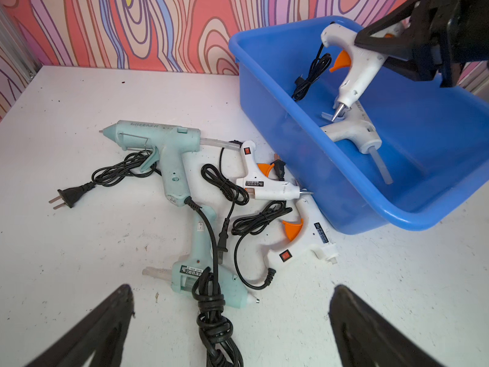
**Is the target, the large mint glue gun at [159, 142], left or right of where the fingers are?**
I'm going with left.

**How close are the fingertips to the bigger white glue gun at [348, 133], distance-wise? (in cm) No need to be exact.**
That's about 40 cm.

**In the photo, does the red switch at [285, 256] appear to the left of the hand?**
nope

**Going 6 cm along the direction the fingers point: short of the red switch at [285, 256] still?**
yep

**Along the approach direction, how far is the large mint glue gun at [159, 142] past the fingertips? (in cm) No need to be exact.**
Approx. 26 cm.

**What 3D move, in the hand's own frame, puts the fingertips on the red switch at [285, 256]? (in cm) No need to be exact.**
The gripper should go 7 cm to the right, 12 cm down and 14 cm forward.

